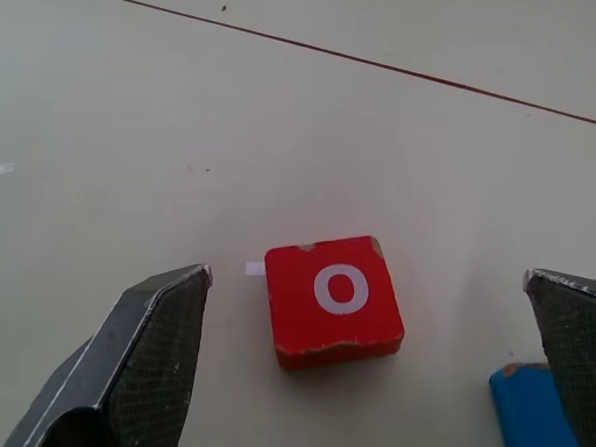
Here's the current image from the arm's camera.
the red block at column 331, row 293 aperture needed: 30 mm.
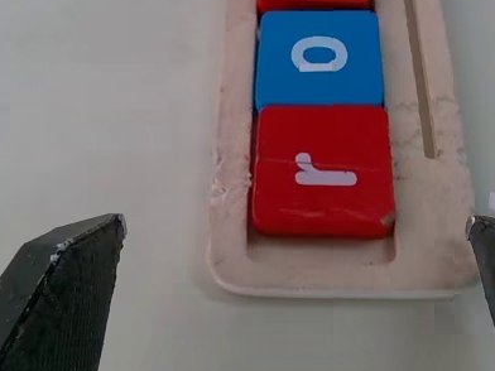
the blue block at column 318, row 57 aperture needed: 32 mm.
